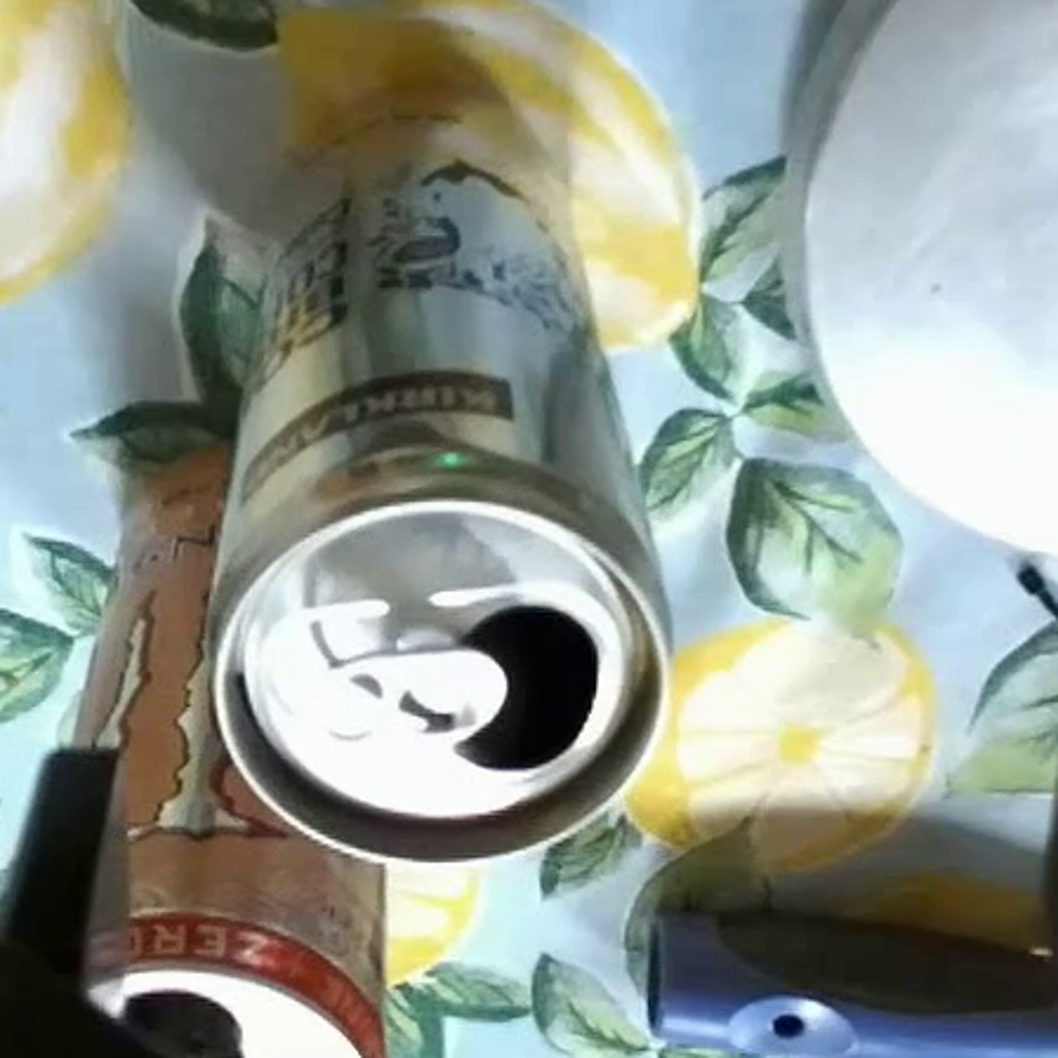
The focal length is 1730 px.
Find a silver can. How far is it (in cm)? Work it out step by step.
Location: (434, 609)
Opposite edges: (234, 488), (635, 488)
Size in the image = 635 - 234 = 401 px
True size ~ 4.9 cm
Depth = focal length * true size / size in the image = 1730 * 4.9 / 401 = 21.1 cm
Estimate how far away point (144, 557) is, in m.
0.33
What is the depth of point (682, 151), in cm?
32.4
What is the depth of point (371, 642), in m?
0.20
